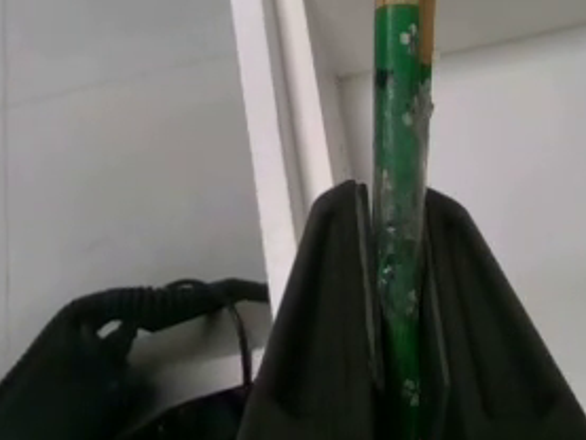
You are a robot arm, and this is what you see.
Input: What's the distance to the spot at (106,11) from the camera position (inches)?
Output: 44 inches
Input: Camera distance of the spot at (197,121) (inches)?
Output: 40 inches
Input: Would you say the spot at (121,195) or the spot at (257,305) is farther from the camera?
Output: the spot at (121,195)
